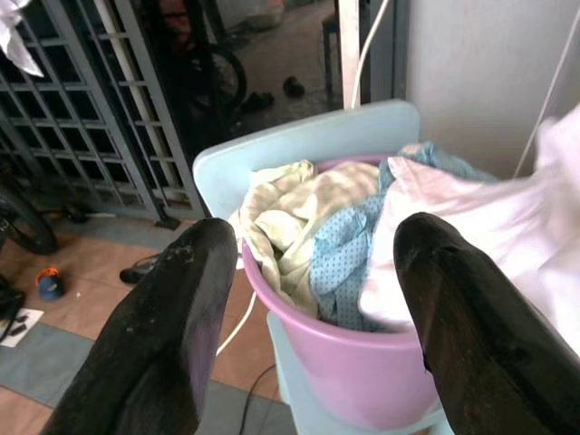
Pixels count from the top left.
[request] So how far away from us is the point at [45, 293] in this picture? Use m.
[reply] 1.21
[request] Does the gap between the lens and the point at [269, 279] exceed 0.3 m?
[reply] yes
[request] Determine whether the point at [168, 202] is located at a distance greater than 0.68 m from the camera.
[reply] yes
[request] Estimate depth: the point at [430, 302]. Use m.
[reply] 0.08
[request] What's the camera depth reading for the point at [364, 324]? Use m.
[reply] 0.38
